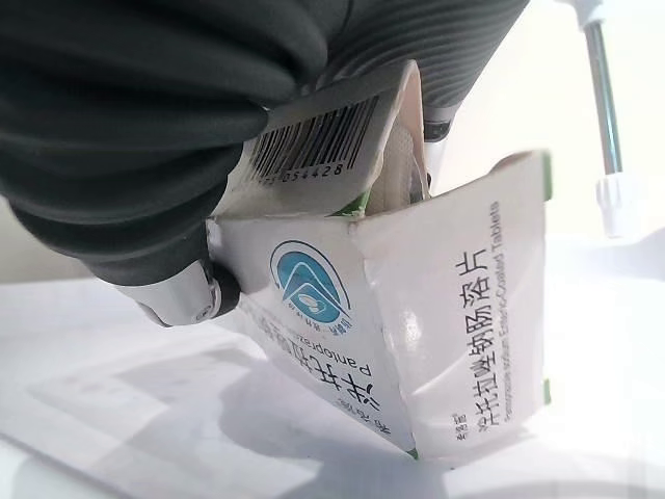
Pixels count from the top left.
The distance from the camera to the medicine box at [415, 313] comes out to 5.7 cm.
Pixel [474, 173] sits 56.9 cm from the camera.
Looking through the camera, pixel [627, 126] is about 46.4 cm away.
In the depth comparison of pixel [557, 169] and pixel [439, 343], the closer one is pixel [439, 343].
From the viewpoint of this photo, pixel [561, 157] is 50.6 cm away.
The distance from the medicine box at [415, 313] to pixel [561, 157] is 59.6 cm.
